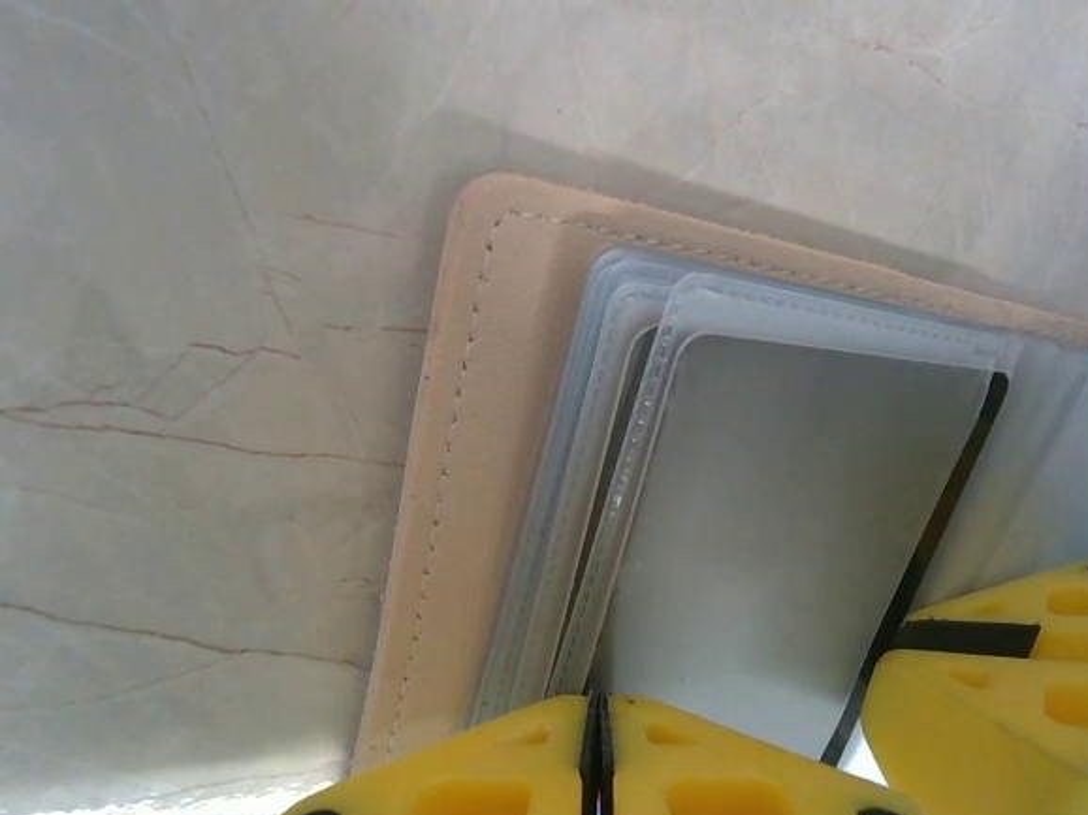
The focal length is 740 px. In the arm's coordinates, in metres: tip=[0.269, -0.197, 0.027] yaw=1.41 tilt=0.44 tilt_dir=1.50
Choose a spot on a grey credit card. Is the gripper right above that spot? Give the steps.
Grey credit card: at (791, 509)
Going straight down, the gripper lands at: (574, 697)
Error right in the picture ≈ 0.032 m
Error up in the picture ≈ 0.020 m
Picture right, in the arm's axes = (cos(yaw), sin(yaw)) = (cos(1.41), sin(1.41)) = (0.160, 0.987)
Picture up, in the arm's axes = (-sin(yaw), cos(yaw)) = (-0.987, 0.160)
Move = error right × picture right + error up × picture up = 0.032 × (0.160, 0.987) + 0.020 × (-0.987, 0.160) = (-0.015, 0.035) m
Target = tip + move = (0.269, -0.197) + (-0.015, 0.035) = (0.254, -0.162) m
Distance to move = √((-0.015)² + 0.035²) = 0.038 m
Lined up (within 0.02 m)? 0.038 ≥ 0.02, so no
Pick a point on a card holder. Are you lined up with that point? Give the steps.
Card holder: at (452, 469)
Going straight down, the gripper lands at: (574, 697)
Error right in the picture ≈ -0.013 m
Error up in the picture ≈ 0.034 m
Picture right, in the arm's axes = (cos(yaw), sin(yaw)) = (cos(1.41), sin(1.41)) = (0.160, 0.987)
Picture up, in the arm's axes = (-sin(yaw), cos(yaw)) = (-0.987, 0.160)
Move = error right × picture right + error up × picture up = -0.013 × (0.160, 0.987) + 0.034 × (-0.987, 0.160) = (-0.036, -0.007) m
Target = tip + move = (0.269, -0.197) + (-0.036, -0.007) = (0.233, -0.204) m
Distance to move = √((-0.036)² + (-0.007)²) = 0.037 m
Lined up (within 0.02 m)? 0.037 ≥ 0.02, so no
